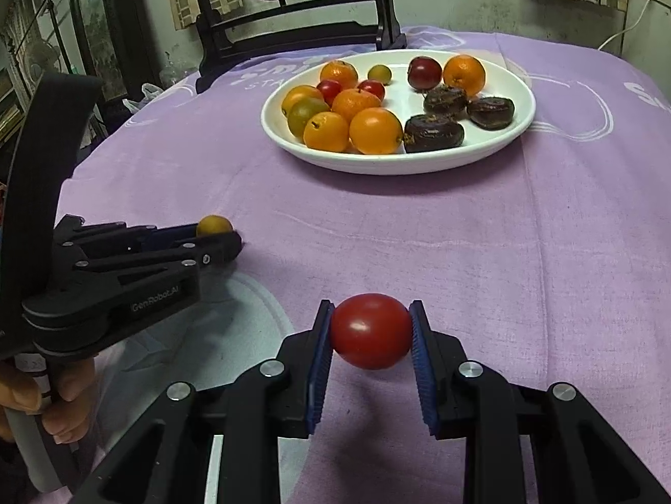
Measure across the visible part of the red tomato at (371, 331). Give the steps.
Real span: about 2.8 cm
Edges: (371, 292), (371, 370)
Span in the image = 370 - 292 = 78 px
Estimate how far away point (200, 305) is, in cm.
17.2
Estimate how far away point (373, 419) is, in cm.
12.1
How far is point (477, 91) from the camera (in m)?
0.290
